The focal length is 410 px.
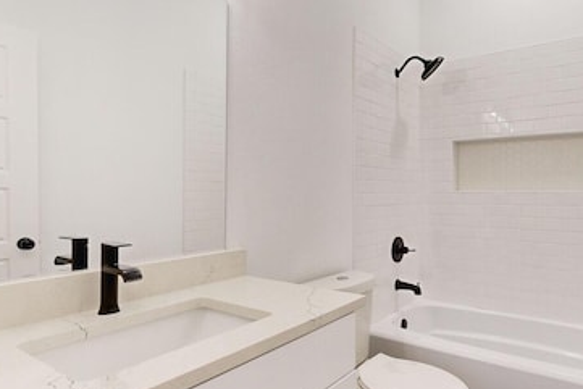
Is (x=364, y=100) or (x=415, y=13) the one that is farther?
(x=415, y=13)

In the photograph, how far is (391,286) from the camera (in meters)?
2.50

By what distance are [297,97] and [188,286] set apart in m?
0.94

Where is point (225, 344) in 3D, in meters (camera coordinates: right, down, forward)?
(-0.13, 0.31, 0.91)

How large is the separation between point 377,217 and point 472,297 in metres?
0.89

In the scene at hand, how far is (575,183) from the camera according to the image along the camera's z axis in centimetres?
217

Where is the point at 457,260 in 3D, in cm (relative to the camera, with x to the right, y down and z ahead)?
(114, 45, 263)

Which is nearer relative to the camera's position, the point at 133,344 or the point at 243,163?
the point at 133,344

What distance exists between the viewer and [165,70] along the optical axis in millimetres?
1437

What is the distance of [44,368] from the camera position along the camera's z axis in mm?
830

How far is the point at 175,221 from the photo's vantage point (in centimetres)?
146

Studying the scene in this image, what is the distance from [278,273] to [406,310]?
116cm

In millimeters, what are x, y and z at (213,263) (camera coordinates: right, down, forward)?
(-249, 241, 1518)

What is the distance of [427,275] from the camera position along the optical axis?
9.09 feet

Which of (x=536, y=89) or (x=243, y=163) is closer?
(x=243, y=163)

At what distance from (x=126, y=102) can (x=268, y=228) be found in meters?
0.71

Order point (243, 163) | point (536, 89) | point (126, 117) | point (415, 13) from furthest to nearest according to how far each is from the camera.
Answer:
1. point (415, 13)
2. point (536, 89)
3. point (243, 163)
4. point (126, 117)

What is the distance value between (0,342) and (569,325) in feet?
8.31

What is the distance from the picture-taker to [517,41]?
7.72 ft

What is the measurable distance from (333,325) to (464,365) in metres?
1.10

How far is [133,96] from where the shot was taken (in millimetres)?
1361

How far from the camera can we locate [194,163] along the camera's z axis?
152cm

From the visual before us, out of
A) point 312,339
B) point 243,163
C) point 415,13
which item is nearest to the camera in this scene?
point 312,339
